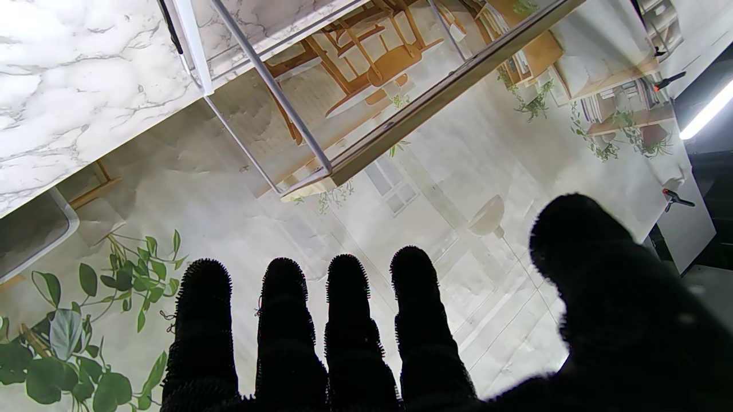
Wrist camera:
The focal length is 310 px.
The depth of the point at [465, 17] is 34.5 in.
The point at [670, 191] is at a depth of 46.3 in.
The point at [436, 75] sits 32.9 in from the camera.
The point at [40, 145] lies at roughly 11.8 in from the camera.
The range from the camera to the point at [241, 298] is 24.0 in.
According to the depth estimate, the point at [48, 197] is 21.3 in from the camera.
